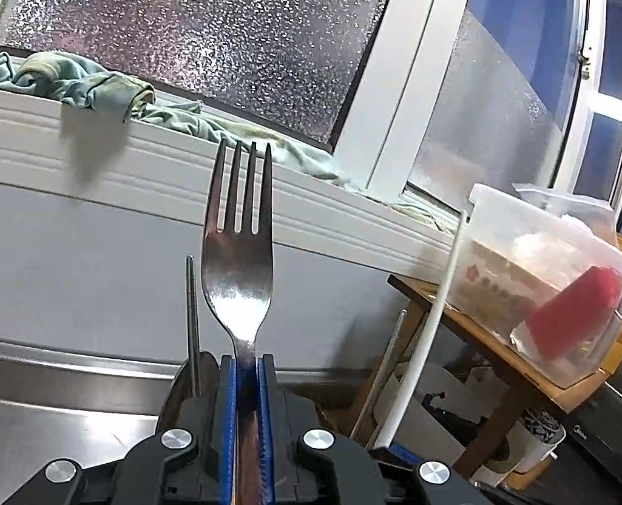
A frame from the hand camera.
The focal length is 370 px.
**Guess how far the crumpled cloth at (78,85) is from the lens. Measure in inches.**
7.6 inches

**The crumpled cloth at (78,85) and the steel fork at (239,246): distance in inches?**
7.0 inches

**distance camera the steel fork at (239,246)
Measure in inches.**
5.1 inches

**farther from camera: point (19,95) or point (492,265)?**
point (492,265)

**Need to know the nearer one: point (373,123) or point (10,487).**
point (10,487)

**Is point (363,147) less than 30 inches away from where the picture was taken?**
yes

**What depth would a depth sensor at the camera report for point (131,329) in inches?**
11.3 inches

